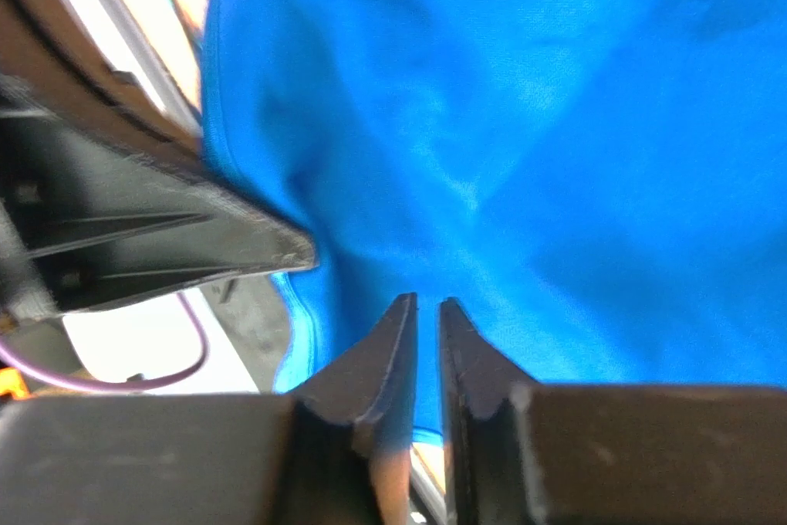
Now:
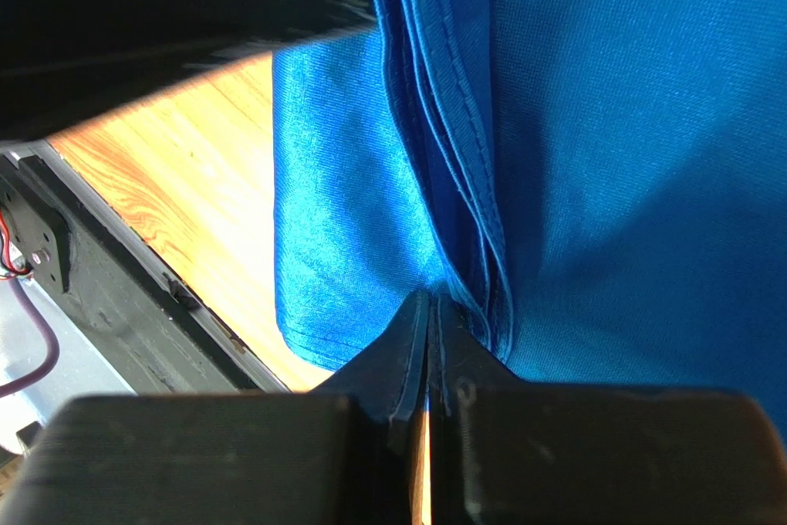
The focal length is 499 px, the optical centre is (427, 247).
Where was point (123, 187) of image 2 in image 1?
hidden
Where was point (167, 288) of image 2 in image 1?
hidden
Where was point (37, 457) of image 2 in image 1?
on the gripper
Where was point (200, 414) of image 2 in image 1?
on the gripper
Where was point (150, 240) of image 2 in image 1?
hidden
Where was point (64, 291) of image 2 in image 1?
[220, 302]
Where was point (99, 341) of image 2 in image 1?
[245, 351]
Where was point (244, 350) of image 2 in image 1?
hidden
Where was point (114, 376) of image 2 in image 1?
[241, 377]
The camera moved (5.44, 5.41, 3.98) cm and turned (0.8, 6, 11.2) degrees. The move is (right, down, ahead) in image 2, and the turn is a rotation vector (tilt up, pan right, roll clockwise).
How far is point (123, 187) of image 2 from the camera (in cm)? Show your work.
In image 1: hidden, so can't triangulate
Depth by eye ~ 24.4 cm
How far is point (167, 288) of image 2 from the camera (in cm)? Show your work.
In image 1: hidden, so can't triangulate
Depth by eye ~ 27.7 cm
